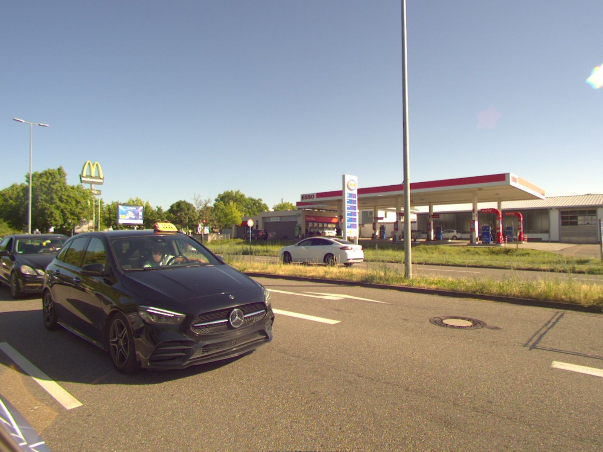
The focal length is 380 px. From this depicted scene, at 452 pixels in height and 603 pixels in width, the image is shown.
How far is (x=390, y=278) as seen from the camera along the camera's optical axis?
993cm

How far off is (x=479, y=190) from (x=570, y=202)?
24.7m

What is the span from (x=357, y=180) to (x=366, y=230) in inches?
1385

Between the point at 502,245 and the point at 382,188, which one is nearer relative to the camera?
the point at 502,245

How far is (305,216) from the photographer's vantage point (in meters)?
55.1

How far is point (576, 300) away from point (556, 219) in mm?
49375

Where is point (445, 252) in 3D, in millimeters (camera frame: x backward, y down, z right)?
(-30014, 2088, 11545)

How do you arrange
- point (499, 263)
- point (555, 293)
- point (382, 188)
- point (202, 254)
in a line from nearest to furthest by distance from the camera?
point (202, 254)
point (555, 293)
point (499, 263)
point (382, 188)

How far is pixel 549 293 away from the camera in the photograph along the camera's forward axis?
24.1 feet

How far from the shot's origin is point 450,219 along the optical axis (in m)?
56.8

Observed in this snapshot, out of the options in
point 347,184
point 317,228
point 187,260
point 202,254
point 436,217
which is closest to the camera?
point 202,254

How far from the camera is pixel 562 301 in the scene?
23.1ft

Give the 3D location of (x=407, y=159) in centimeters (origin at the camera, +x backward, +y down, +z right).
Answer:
(-980, -168, 276)

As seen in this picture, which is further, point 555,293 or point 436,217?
point 436,217

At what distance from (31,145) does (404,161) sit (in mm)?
32163

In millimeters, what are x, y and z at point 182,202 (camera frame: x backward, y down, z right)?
(-72992, -4491, -22925)

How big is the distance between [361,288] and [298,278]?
2298mm

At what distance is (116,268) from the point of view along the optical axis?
445 cm

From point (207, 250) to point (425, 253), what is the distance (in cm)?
2812

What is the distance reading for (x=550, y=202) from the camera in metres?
51.5

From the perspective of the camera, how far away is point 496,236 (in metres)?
42.1

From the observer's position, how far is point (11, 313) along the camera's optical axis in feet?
23.4
